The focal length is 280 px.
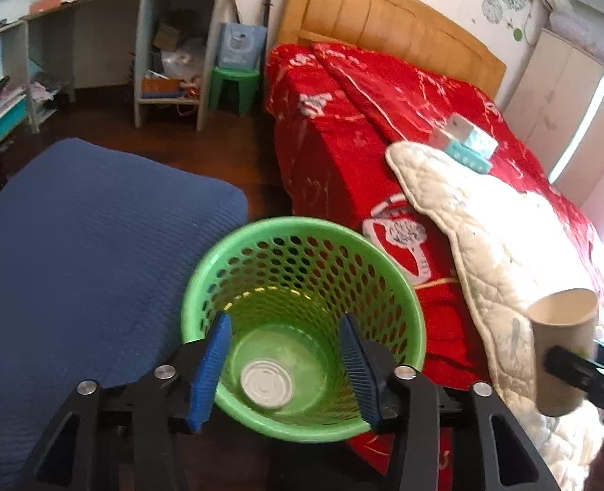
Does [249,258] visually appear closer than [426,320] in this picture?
No

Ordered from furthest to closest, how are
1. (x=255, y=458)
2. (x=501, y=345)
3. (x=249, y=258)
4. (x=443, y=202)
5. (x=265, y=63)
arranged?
(x=265, y=63) > (x=255, y=458) > (x=443, y=202) > (x=249, y=258) > (x=501, y=345)

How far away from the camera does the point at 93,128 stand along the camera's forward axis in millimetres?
1089

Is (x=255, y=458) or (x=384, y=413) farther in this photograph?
(x=255, y=458)

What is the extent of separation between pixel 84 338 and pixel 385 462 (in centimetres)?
34.5

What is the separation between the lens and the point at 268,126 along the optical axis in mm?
1472

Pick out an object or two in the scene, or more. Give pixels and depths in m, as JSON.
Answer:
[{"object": "white plastic cup lid", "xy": [267, 384], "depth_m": 0.414}, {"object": "blue cushioned chair", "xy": [60, 283], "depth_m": 0.210}, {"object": "red cover", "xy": [355, 122], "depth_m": 0.632}, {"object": "green perforated trash basket", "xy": [391, 274], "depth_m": 0.339}]

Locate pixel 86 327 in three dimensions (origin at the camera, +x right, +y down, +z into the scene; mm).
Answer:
(-208, 80, 198)

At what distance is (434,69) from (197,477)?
2.30 metres

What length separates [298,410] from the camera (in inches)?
15.36

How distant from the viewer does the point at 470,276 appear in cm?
29.7

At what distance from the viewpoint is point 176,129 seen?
48.44 inches

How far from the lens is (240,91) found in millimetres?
1354

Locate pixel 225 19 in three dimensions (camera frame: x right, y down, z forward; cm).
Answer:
(-42.2, -133.1, 116.2)

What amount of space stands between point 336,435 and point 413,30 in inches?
78.02

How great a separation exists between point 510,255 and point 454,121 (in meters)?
0.40

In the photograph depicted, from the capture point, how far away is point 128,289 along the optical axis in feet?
0.79

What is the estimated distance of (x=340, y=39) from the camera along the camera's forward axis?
1.27 meters
